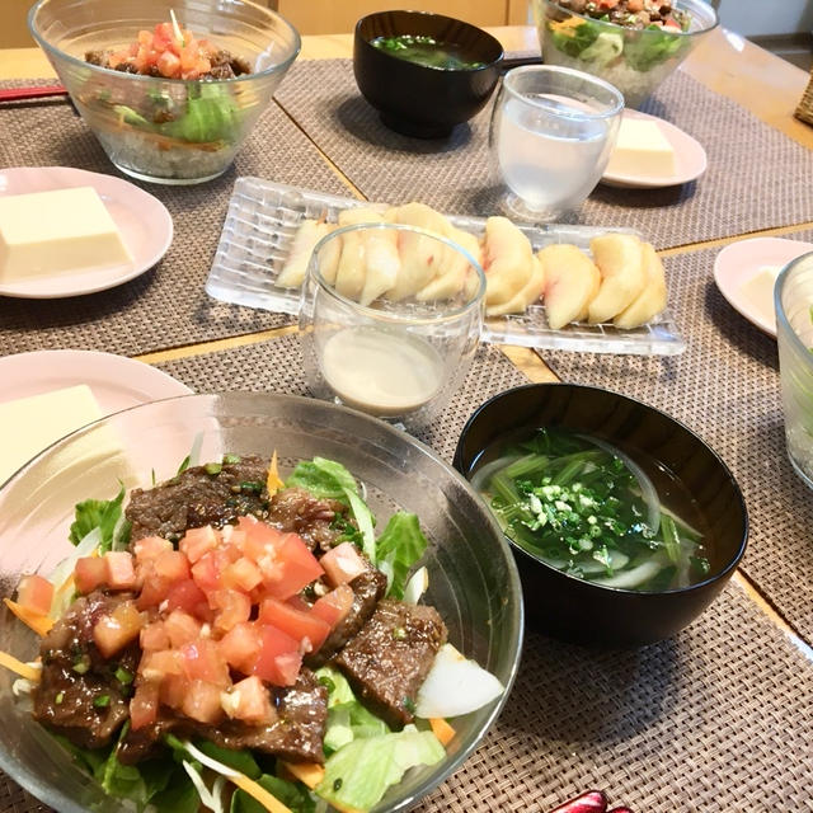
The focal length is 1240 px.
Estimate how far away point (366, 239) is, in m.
0.635
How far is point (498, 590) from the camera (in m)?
0.488
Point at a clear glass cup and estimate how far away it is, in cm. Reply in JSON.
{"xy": [389, 322], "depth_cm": 58.6}
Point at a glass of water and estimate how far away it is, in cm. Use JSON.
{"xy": [553, 137], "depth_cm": 78.1}
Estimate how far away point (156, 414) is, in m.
0.521
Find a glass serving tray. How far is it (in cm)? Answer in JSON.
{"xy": [290, 205], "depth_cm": 75.5}
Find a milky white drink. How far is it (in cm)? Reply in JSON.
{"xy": [381, 370], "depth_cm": 60.4}
